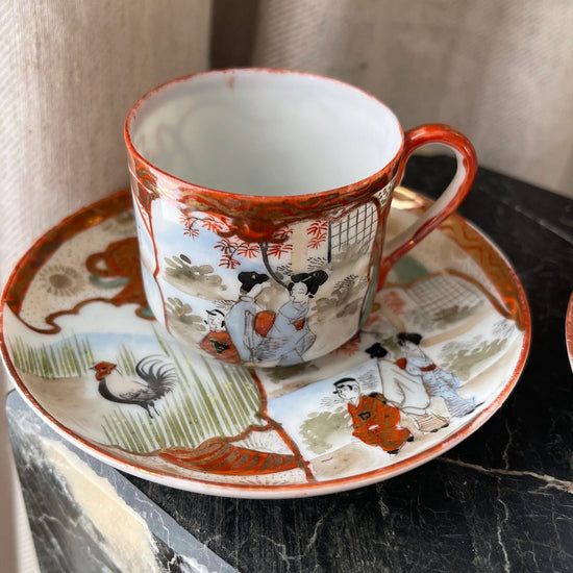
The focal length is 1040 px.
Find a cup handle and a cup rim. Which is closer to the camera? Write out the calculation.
Cup handle: pixel (443, 200), depth ≈ 26.4 cm
Cup rim: pixel (248, 196), depth ≈ 21.9 cm
Comparison: 21.9 < 26.4
Closer: cup rim
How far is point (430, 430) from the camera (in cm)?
23.8
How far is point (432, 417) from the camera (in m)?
0.242
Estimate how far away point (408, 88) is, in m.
0.372
